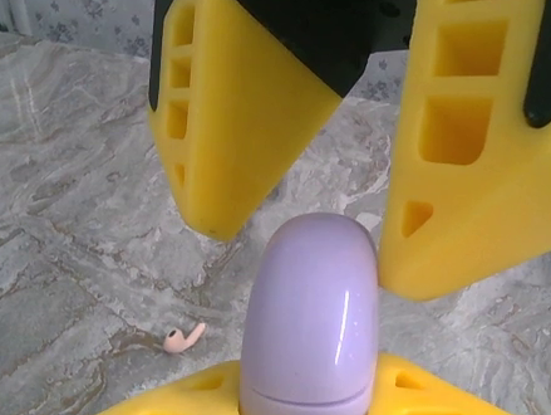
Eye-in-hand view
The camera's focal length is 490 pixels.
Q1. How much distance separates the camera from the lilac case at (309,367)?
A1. About 6.6 cm.

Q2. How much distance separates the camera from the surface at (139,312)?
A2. About 35.4 cm.

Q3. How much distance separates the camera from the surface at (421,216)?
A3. About 7.8 cm.

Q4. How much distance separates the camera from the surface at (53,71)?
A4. About 58.7 cm.

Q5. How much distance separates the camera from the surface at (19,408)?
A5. About 29.7 cm.

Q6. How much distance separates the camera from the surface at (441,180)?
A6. About 7.4 cm.

